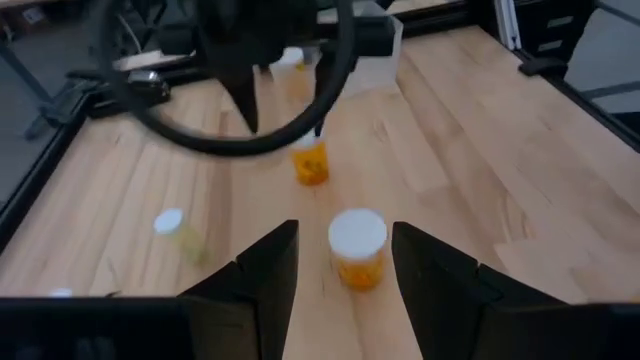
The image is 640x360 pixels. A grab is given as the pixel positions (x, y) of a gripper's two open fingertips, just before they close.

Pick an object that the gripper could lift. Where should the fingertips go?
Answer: [[161, 255], [204, 223]]

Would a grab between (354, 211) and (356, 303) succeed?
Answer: Yes

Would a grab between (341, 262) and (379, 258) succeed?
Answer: No

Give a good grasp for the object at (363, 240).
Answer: [[320, 256], [399, 249]]

